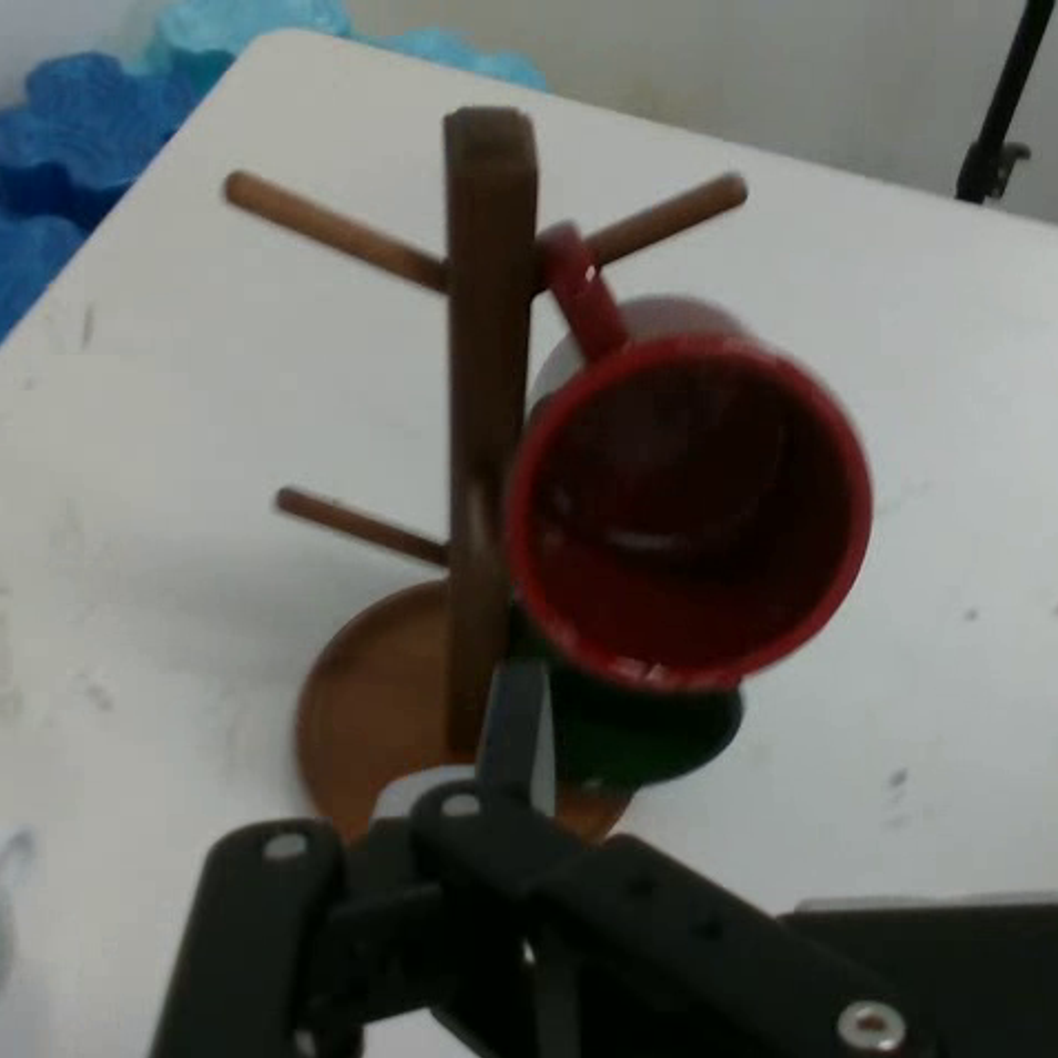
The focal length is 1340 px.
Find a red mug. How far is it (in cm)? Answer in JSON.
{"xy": [688, 511], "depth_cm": 44.6}
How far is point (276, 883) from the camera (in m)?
0.123
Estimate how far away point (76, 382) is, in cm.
66.3
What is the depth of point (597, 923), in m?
0.111
